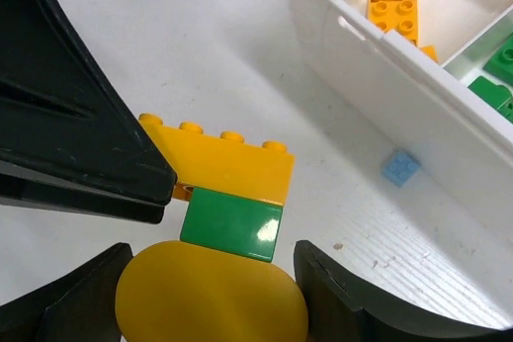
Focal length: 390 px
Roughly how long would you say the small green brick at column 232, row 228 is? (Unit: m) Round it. 0.03
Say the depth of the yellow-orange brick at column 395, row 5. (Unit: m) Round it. 0.26
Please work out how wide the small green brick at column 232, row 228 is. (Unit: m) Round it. 0.02
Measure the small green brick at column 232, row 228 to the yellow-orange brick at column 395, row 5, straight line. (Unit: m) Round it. 0.22
